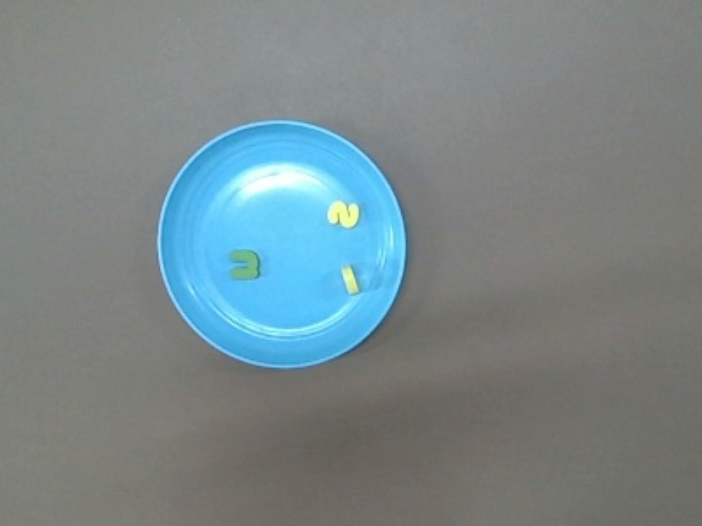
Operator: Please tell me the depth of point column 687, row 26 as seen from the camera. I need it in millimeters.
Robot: 533
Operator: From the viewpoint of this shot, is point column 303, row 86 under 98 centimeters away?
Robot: Yes.
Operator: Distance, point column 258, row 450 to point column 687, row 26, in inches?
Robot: 19.3
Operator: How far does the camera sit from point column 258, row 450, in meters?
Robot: 0.581
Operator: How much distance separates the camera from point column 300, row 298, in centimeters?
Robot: 56.0
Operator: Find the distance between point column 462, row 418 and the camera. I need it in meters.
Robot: 0.574
